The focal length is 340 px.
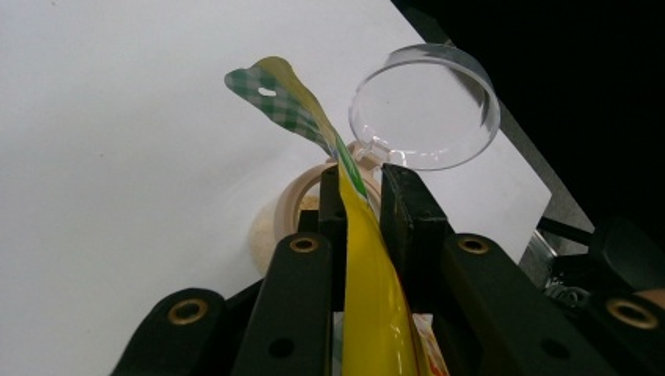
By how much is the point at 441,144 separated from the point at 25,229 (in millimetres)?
268

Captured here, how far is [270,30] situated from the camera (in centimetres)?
33.3

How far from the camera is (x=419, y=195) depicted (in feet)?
0.294

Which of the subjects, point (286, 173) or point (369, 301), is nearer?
point (369, 301)

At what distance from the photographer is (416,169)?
0.712 ft

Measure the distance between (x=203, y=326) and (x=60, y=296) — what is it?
224 millimetres

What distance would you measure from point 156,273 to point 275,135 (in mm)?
147

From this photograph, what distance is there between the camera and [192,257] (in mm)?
253

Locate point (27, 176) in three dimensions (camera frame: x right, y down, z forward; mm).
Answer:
(-202, -8, 224)

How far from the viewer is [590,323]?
62 mm

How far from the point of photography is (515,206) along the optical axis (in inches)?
16.46

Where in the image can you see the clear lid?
[424,110]

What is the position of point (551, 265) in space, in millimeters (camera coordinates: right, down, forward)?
(896, 317, 1386)

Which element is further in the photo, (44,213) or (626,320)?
(44,213)

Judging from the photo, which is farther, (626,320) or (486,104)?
(486,104)

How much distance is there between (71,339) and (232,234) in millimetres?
118

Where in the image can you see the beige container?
(294, 206)

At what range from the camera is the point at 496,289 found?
6.2cm

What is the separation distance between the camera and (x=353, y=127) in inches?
7.89
